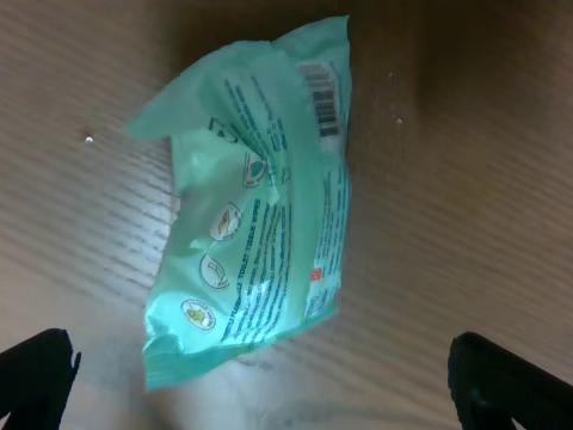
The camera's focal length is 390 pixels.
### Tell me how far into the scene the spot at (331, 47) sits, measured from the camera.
Approx. 0.128 meters.

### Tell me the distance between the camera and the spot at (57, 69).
Approx. 0.140 meters.

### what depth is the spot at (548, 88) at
Approx. 0.155 meters.

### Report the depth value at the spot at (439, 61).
Approx. 0.149 meters.

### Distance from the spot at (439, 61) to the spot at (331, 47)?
Approx. 0.048 meters.

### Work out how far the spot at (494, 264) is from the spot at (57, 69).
Approx. 0.198 meters.

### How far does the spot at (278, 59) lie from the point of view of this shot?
Approx. 0.119 meters.

